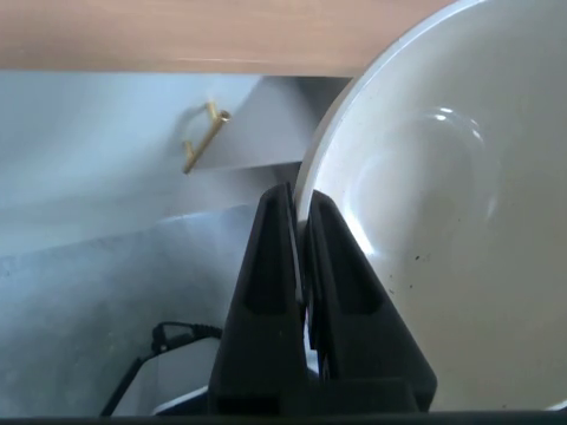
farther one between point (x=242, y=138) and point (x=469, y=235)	point (x=242, y=138)
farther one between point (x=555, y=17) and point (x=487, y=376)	point (x=487, y=376)
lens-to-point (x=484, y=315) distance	16.6 cm
